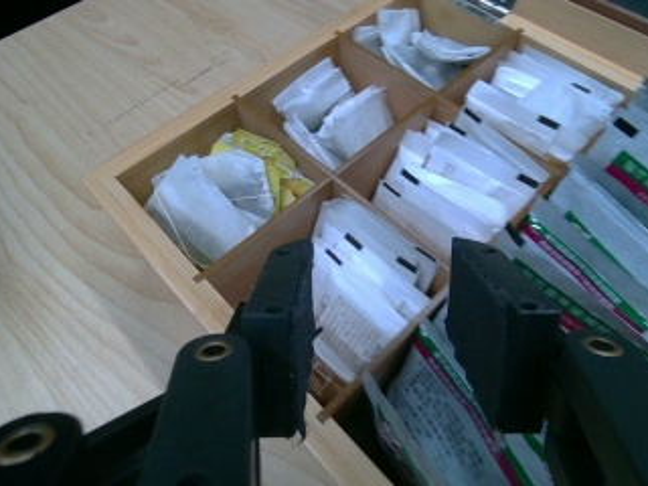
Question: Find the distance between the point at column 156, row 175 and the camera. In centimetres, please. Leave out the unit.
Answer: 20.9

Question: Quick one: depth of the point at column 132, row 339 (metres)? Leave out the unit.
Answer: 0.238

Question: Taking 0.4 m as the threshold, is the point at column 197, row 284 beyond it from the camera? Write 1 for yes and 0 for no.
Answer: 0

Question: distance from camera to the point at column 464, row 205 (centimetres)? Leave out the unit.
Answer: 18.1

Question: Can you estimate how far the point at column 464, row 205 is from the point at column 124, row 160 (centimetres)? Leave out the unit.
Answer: 15.1

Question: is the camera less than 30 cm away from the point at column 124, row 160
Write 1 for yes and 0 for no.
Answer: 1

